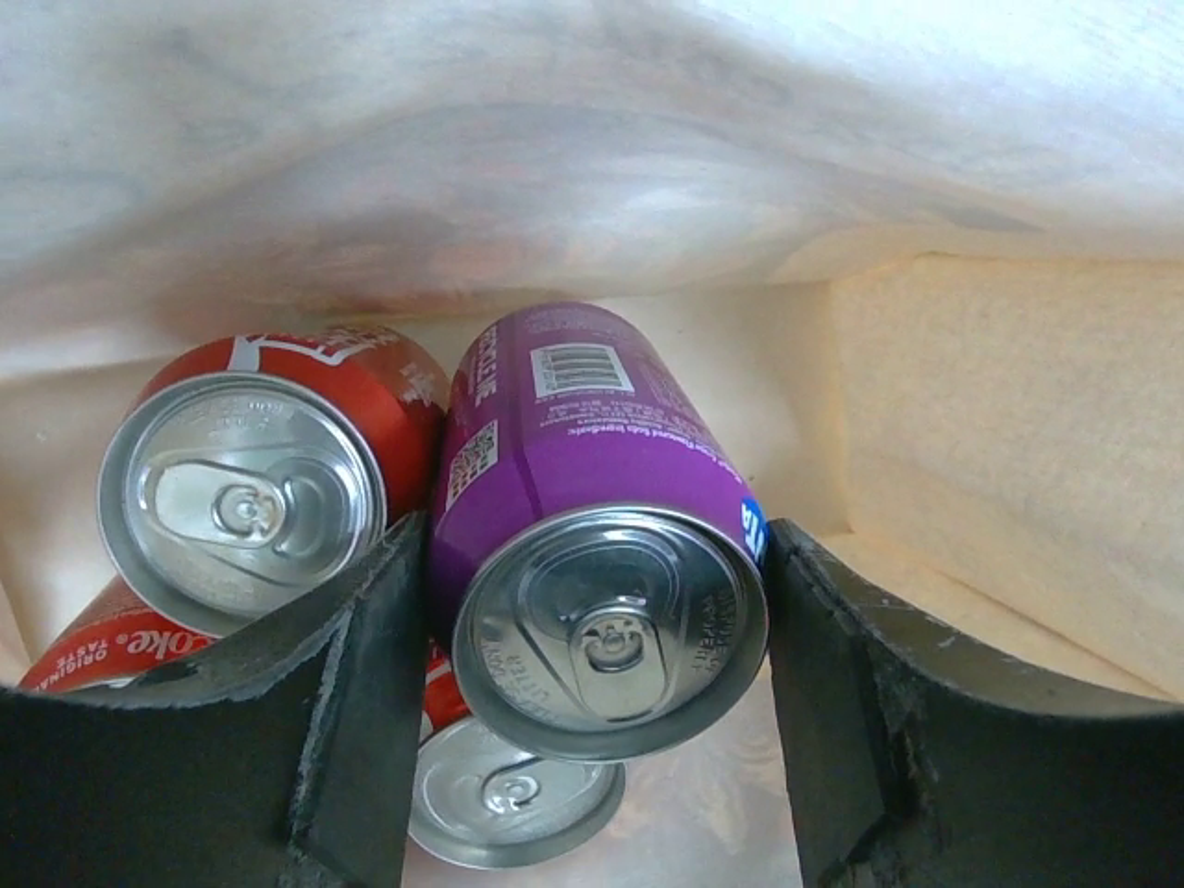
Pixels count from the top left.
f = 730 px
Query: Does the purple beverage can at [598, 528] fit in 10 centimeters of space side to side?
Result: yes
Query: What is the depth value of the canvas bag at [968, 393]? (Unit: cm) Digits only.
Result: 19.1
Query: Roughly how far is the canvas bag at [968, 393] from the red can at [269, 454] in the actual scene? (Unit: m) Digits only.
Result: 0.170
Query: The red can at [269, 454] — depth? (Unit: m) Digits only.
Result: 0.136
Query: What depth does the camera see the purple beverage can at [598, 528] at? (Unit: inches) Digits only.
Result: 4.4
